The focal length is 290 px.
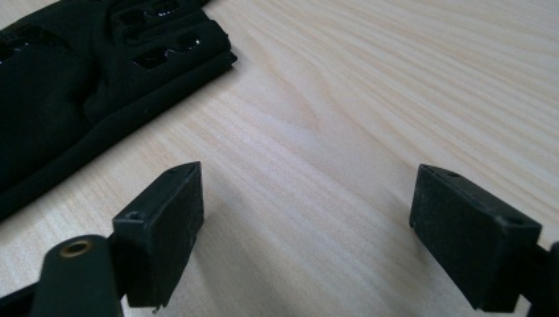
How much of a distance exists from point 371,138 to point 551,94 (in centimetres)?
9.1

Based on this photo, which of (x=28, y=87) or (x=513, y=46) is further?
(x=513, y=46)

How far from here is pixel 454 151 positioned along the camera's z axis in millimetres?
119

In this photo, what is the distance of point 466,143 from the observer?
121 mm

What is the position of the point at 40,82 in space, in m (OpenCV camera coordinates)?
(-0.101, -0.032, 0.120)

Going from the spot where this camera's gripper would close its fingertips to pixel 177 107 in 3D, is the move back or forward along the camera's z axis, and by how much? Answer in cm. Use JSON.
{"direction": "forward", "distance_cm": 1.9}

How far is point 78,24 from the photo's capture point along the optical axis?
13.9 centimetres

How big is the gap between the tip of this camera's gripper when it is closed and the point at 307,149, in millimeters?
13

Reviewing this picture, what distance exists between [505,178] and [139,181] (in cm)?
14.5

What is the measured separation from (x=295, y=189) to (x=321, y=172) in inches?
0.50

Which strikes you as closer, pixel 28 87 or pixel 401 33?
pixel 28 87

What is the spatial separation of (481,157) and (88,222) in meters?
0.16

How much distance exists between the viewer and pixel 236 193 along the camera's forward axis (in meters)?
0.11

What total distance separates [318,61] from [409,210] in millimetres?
84

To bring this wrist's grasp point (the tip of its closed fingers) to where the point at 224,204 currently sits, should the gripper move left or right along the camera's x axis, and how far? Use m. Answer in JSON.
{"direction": "left", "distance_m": 0.029}

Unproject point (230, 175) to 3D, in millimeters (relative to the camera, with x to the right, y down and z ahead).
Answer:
(-19, 7, 114)

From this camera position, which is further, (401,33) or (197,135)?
(401,33)

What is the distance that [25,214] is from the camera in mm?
106

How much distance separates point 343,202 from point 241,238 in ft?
0.13

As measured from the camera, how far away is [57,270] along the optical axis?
0.164ft

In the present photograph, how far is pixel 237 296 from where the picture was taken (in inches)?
3.64

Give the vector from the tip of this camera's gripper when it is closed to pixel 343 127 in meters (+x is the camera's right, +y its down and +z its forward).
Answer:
(0.019, -0.020, 0.013)

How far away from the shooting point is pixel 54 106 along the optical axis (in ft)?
0.38

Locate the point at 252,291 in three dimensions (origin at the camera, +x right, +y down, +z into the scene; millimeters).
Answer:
(-9, 43, 93)

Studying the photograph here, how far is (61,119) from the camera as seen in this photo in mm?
113

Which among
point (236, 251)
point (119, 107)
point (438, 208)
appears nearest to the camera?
point (438, 208)

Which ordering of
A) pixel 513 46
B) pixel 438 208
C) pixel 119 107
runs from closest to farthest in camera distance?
pixel 438 208 < pixel 119 107 < pixel 513 46
